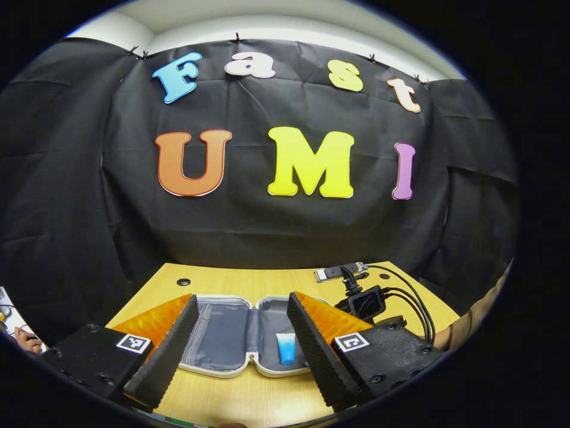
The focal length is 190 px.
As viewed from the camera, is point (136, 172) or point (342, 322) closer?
point (342, 322)

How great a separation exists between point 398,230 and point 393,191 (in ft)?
0.739

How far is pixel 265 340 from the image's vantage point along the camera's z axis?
13.65 inches

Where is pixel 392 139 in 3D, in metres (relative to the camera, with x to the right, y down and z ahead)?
(0.525, -0.381, 0.714)

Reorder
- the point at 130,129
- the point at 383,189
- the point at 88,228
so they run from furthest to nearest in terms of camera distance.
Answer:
the point at 383,189 > the point at 130,129 > the point at 88,228

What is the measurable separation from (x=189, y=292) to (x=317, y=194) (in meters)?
0.599

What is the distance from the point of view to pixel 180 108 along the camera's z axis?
55.6 centimetres

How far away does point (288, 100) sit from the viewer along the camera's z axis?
62.0 centimetres

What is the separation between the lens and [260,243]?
0.707 meters

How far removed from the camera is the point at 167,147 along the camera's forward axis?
0.575m

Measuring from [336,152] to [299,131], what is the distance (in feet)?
0.554

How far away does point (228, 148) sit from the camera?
62.5 cm

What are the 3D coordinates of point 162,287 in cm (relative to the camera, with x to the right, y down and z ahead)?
(-38.5, 27.8, 47.5)

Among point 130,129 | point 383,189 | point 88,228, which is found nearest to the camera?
point 88,228

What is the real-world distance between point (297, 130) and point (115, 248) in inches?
35.85

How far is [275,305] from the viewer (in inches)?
18.32

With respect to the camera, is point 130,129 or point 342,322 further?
point 130,129

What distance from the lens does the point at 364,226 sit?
773 millimetres

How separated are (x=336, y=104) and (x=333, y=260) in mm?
750

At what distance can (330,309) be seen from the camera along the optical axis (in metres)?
0.116

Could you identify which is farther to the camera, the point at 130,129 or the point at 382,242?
the point at 382,242

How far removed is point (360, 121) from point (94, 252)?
49.29 inches

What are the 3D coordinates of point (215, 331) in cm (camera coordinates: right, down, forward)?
(-13.5, 29.5, 31.6)
